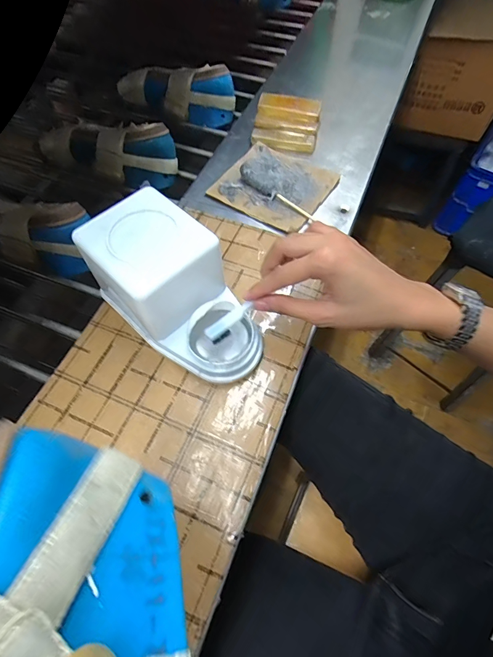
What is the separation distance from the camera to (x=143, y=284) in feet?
0.998

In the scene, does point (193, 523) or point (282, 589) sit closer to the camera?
point (193, 523)

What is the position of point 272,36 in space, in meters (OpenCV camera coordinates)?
(0.059, -0.674, 0.830)

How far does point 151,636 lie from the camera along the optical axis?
5.20 inches

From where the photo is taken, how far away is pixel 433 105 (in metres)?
1.146

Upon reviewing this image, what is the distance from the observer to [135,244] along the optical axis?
0.323 meters

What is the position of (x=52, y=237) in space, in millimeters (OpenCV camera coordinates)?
(-252, -118, 467)

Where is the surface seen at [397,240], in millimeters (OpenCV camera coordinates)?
(639, -372, 1523)

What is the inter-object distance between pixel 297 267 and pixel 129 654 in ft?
0.823

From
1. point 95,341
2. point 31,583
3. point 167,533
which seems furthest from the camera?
point 95,341

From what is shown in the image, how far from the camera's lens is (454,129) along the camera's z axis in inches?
47.00

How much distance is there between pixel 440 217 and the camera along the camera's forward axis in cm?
151.3

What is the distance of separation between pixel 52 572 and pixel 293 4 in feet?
4.075

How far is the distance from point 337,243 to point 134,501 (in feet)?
0.755

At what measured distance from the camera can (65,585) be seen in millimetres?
118

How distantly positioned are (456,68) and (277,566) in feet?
4.386

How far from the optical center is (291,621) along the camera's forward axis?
1.283 feet

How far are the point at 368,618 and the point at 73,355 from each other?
0.406 m

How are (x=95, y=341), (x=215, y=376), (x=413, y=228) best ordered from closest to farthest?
(x=215, y=376) → (x=95, y=341) → (x=413, y=228)

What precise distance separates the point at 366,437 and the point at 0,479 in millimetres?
363

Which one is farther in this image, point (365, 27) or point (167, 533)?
point (365, 27)

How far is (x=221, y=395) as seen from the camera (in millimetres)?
356

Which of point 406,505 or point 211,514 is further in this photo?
point 406,505
